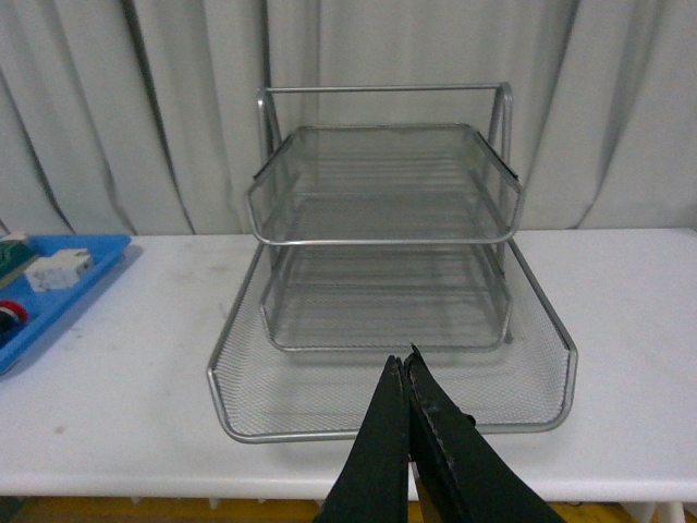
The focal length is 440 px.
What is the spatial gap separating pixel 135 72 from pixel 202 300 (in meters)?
0.332

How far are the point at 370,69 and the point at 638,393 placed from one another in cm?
51.1

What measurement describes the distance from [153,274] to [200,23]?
0.356 metres

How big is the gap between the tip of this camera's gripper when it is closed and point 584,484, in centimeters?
34.9

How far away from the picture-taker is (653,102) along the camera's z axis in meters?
0.580

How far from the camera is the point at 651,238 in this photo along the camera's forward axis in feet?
2.235

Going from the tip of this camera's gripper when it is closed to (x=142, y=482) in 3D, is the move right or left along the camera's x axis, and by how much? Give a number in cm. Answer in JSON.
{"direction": "left", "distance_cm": 18.5}

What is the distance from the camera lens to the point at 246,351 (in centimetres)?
35.6

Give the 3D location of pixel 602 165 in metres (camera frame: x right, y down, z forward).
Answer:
(0.388, -0.156, 0.658)

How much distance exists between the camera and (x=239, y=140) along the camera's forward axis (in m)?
0.641

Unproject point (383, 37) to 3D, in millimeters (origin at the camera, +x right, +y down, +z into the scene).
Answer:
(47, -310, 583)

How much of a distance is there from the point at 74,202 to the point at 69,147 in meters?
0.094

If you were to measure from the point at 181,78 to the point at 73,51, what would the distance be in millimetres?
138

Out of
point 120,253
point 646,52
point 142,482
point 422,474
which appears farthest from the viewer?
point 120,253

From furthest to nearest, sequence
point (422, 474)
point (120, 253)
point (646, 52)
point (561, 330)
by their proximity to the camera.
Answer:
1. point (120, 253)
2. point (646, 52)
3. point (561, 330)
4. point (422, 474)

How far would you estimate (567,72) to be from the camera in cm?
58.9

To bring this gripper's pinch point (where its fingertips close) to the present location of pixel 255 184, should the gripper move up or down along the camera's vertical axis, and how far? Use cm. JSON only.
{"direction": "up", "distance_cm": 10.1}

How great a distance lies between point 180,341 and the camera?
0.517 m

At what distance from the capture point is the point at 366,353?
488 mm

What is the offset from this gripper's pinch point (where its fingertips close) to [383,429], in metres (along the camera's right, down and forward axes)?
(-0.002, 0.005, -0.027)

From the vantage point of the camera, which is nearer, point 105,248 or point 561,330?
point 561,330

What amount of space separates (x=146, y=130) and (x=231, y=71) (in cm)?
16.1

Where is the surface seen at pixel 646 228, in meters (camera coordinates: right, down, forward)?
(0.486, -0.063, 0.702)

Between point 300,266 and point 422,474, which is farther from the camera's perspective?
point 300,266

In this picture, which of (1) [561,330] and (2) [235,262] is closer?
(1) [561,330]

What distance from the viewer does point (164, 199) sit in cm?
70.2

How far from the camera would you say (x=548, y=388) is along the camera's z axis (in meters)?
0.307
